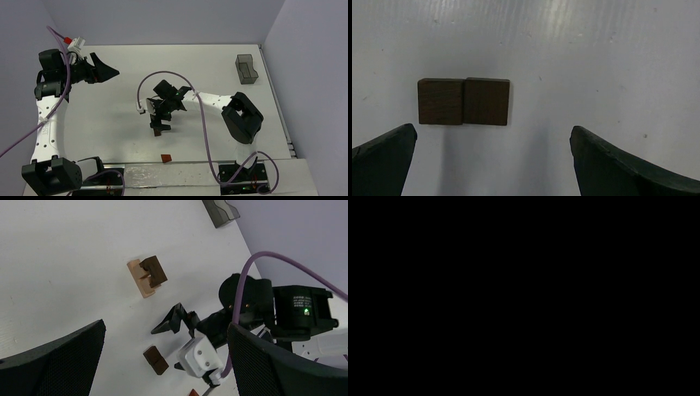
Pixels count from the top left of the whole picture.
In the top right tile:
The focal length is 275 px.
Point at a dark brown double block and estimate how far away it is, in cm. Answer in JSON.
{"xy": [463, 101], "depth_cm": 18.1}
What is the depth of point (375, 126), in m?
0.197
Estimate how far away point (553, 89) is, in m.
0.190
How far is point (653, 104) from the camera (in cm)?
19.1
